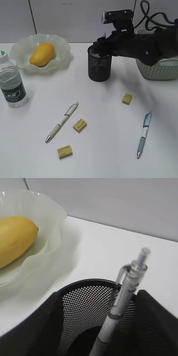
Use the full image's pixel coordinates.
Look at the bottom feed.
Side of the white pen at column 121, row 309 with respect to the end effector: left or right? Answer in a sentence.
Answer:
Relative to the end effector, the white pen at column 121, row 309 falls on the right.
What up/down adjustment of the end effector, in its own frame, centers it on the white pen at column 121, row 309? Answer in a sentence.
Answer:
The up/down move of the end effector in its own frame that lines it up with the white pen at column 121, row 309 is 0.6 cm down.
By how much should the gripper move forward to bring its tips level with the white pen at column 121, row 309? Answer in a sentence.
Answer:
The approach-axis offset between the TCP and the white pen at column 121, row 309 is 0.5 cm.
